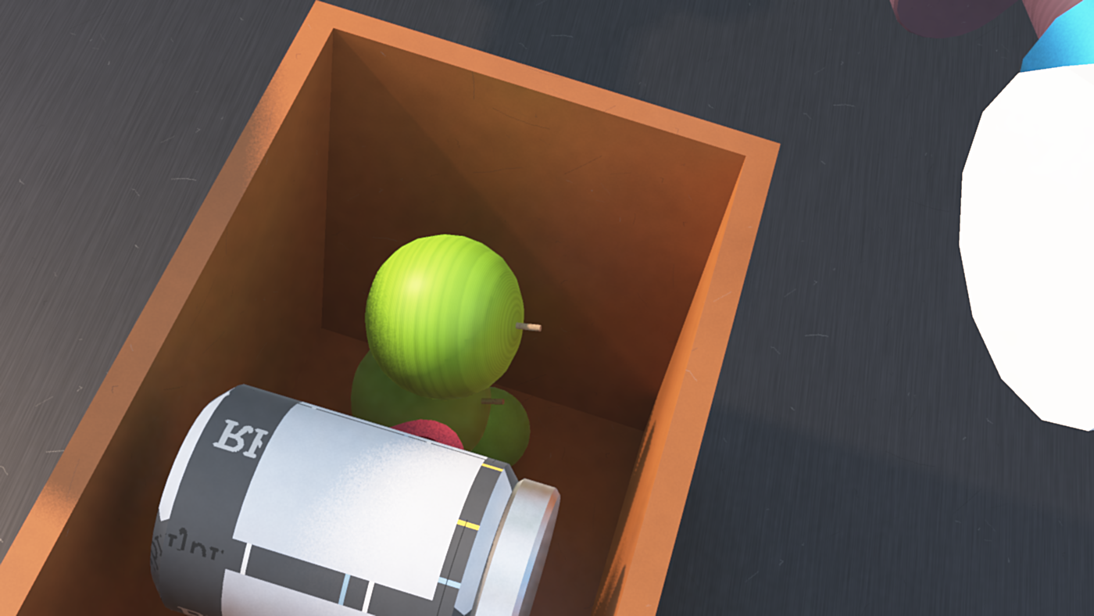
### How far away does the spot at pixel column 498, row 26 sit from the point where this was shot?
Around 96.4 centimeters.

### Measure the spot at pixel column 194, row 541 to the spot at pixel column 358, row 9, straight line.
Around 51.9 centimeters.

### Of the spot at pixel column 194, row 541 and the spot at pixel column 552, row 310, which sits deeper in the scene?
The spot at pixel column 552, row 310.

### Which sits closer to the camera, the spot at pixel column 588, row 556 or the spot at pixel column 362, row 41, in this frame?
The spot at pixel column 362, row 41.

### please estimate depth for the spot at pixel column 358, row 9
Around 95.5 centimeters.

### Looking at this photo, what's the depth of the spot at pixel column 620, row 281?
Around 71.5 centimeters.

